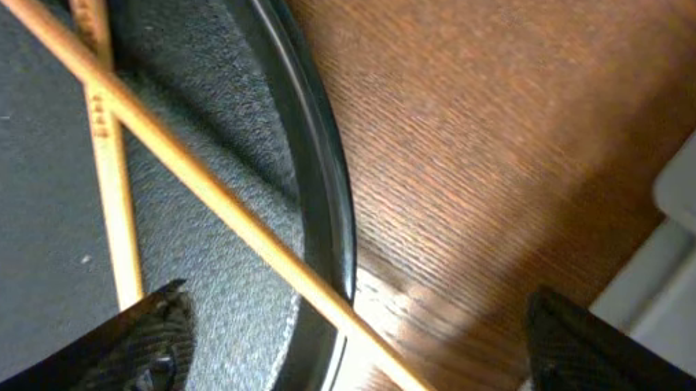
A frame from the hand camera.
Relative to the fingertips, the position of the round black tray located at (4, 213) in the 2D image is higher.
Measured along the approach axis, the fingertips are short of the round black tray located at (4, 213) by 48 millimetres.
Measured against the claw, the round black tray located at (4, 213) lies left.
